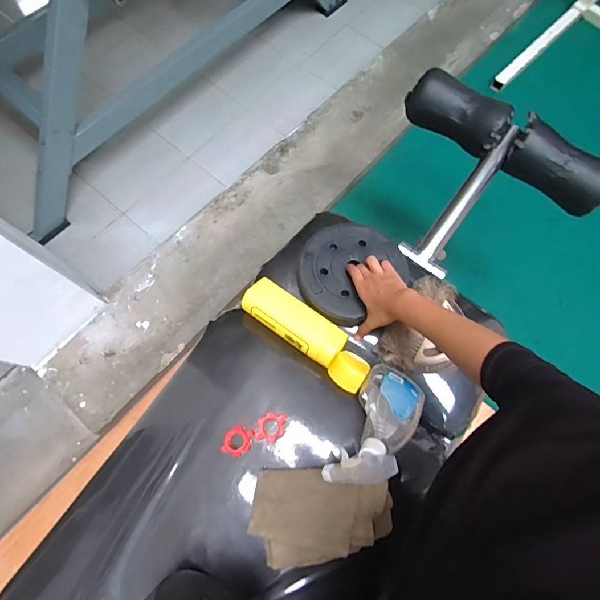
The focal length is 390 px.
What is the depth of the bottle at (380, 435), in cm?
56.0
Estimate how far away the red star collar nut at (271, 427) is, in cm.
57.6
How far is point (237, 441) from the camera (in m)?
0.566
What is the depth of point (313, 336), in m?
0.631
